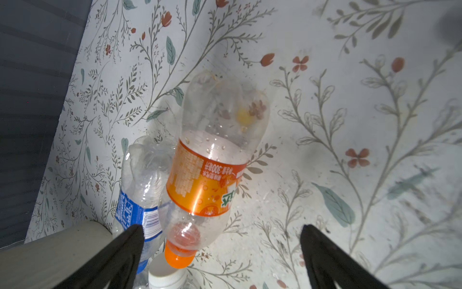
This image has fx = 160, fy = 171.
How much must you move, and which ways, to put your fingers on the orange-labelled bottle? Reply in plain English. The gripper-frame move from the fingertips to the orange-labelled bottle is 1.9 centimetres to the left, 1.1 centimetres up and 2.3 centimetres forward.
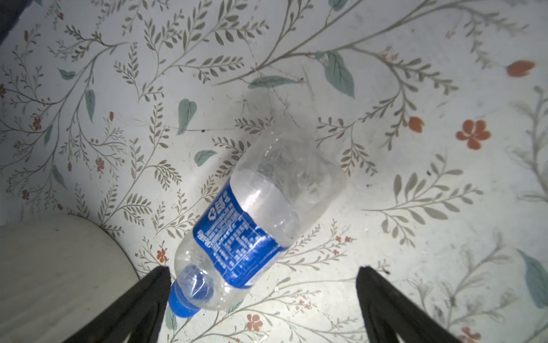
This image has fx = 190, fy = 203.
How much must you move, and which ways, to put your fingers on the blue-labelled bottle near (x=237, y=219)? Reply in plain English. The gripper-frame move from the fingertips to the blue-labelled bottle is 1.4 centimetres to the left, 1.6 centimetres up and 2.1 centimetres forward.
